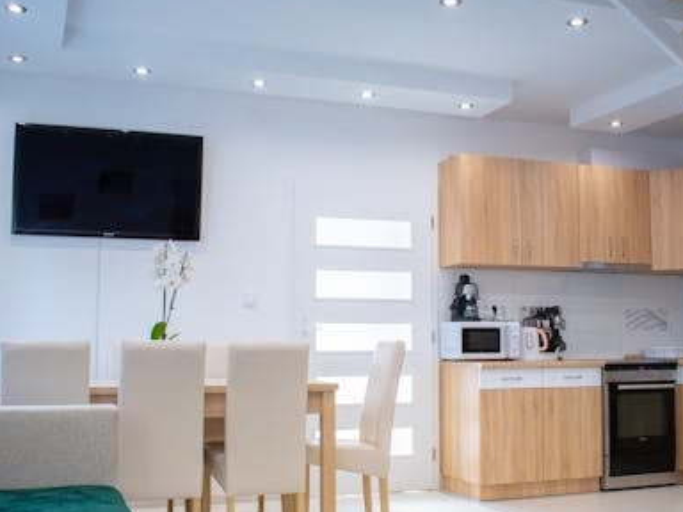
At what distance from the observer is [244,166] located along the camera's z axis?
6009 millimetres

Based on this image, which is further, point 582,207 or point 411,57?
point 582,207

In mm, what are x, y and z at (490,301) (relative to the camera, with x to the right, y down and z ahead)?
(1131, 345, 6511)

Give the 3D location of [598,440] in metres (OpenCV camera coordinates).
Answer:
(1.82, 1.30, 5.99)

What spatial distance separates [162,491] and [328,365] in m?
2.09

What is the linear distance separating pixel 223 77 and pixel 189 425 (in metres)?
2.42

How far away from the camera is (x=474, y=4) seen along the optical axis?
4402 mm

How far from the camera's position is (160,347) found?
409 cm

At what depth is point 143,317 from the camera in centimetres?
569

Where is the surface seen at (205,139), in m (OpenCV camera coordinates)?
(-0.92, -0.79, 5.95)

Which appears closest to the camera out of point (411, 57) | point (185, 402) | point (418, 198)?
point (185, 402)

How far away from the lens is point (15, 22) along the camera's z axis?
15.4ft

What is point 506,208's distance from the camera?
623 centimetres

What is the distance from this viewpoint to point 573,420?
5938 millimetres

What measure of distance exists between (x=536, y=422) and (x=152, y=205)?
2.96 m

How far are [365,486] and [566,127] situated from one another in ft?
11.5

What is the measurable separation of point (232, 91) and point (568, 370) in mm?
3025

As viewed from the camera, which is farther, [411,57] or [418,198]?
[418,198]

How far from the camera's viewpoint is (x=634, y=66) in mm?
5414

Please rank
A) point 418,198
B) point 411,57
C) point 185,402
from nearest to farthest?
point 185,402 < point 411,57 < point 418,198

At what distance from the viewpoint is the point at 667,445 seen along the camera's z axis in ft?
20.4

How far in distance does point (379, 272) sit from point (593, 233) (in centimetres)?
168
